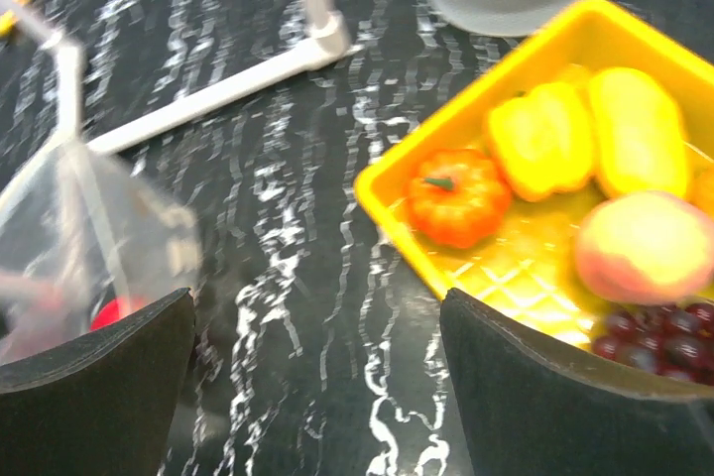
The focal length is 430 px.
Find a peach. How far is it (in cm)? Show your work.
Location: (650, 242)
Opposite edges: (650, 191), (650, 304)
Size in the image = 304 - 191 = 113 px
Actual size ≈ 7.2 cm
Depth = focal length * actual size / size in the image = 430 * 7.2 / 113 = 27.4 cm
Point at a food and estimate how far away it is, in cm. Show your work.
Location: (459, 193)
Opposite edges: (413, 224), (498, 173)
Size in the image = sqrt((498 - 413)^2 + (224 - 173)^2) = 99 px
Actual size ≈ 7.6 cm
Depth = focal length * actual size / size in the image = 430 * 7.6 / 99 = 33.0 cm
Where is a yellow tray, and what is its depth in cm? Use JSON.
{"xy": [515, 272], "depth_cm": 35.4}
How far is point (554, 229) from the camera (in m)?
0.353
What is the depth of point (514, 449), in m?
0.092
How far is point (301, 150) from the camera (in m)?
0.461
